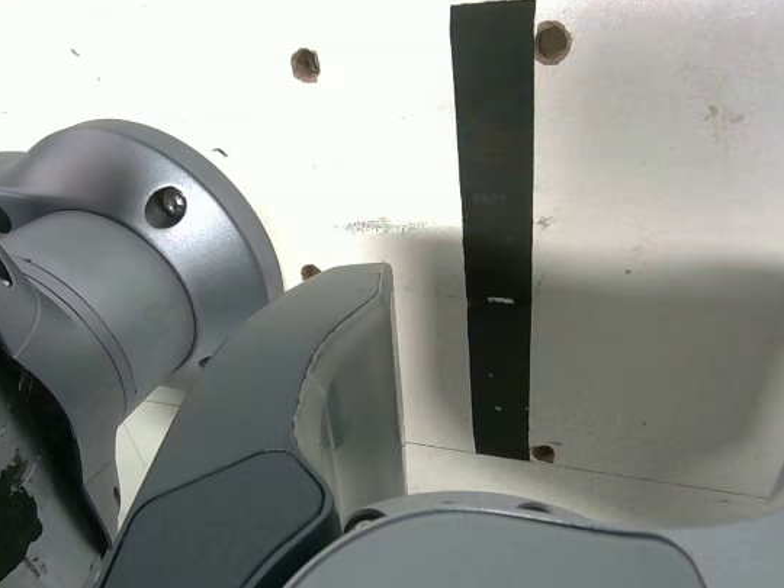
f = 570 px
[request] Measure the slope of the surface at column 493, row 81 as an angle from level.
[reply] 0°
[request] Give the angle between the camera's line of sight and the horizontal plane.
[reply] 54°
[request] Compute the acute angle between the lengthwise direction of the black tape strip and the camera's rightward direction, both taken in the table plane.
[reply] 83°
